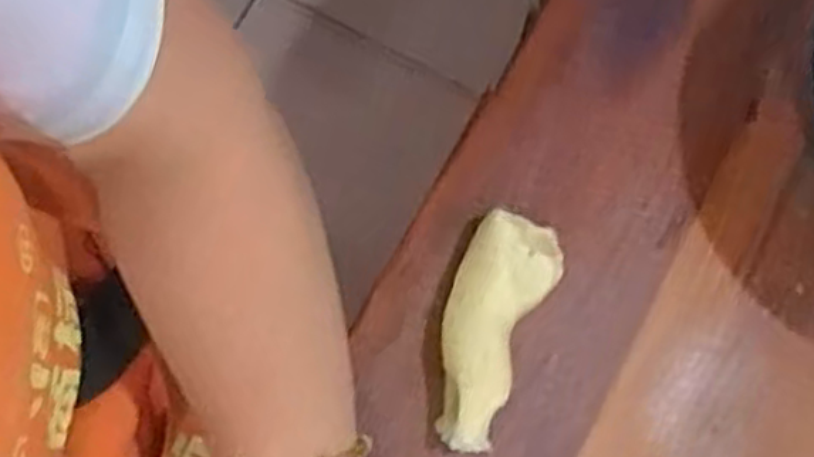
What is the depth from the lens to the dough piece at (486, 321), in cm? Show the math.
Edges: (534, 222), (442, 442)
Real span across the view ≈ 11.1 cm
Span in pixels = √((534 - 442)² + (442 - 222)²) = 238 px
Focal length ≈ 980 px
Depth = focal length · real span / span in pixels = 980 · 11.1 / 238 = 45.7 cm
